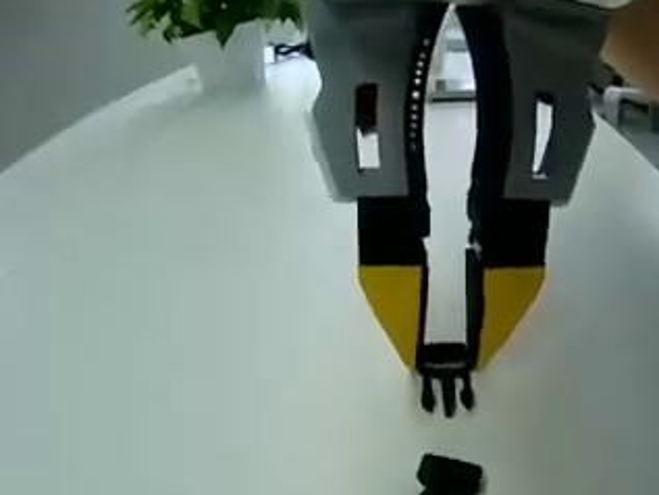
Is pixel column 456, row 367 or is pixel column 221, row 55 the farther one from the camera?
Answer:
pixel column 221, row 55
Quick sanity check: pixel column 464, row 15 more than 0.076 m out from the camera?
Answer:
yes
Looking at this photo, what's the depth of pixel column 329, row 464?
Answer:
0.130 m
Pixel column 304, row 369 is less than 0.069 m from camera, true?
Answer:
no
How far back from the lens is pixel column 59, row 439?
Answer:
0.154 m
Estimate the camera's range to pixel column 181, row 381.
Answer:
0.173 m
